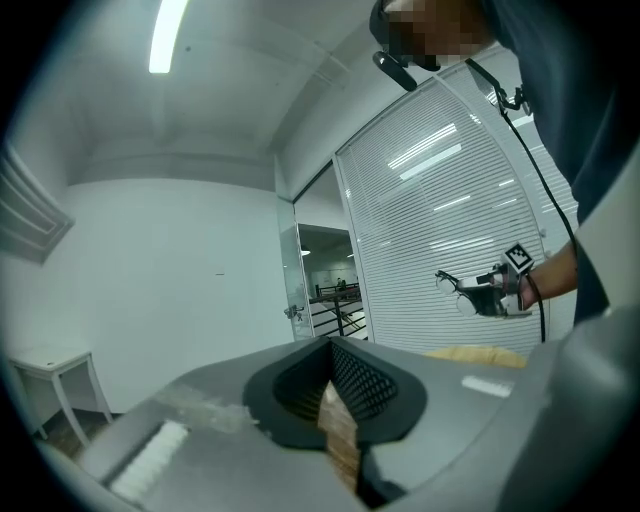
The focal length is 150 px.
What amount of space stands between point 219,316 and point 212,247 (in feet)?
2.330

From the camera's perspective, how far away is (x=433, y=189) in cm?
72.3

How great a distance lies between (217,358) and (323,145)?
2422 mm

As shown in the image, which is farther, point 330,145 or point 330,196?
point 330,196

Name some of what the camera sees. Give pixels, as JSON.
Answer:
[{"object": "glasses", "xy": [461, 290]}]

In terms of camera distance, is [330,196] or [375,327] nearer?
[375,327]

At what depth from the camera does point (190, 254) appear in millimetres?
1227

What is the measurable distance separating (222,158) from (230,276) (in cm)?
162.5

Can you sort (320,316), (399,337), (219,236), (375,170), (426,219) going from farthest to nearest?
(320,316)
(219,236)
(375,170)
(399,337)
(426,219)

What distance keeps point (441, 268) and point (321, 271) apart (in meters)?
3.688

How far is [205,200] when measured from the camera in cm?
140.6

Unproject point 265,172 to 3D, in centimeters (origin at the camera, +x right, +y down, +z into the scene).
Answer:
(-82.6, -125.7, 197.3)

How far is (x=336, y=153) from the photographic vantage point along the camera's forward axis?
1.285 m

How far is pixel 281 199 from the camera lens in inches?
46.59

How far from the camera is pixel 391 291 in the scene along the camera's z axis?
3.112ft

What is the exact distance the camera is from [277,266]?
1758 mm

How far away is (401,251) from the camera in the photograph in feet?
2.954

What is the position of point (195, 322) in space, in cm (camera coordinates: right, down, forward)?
(-118.8, 61.3, 111.2)
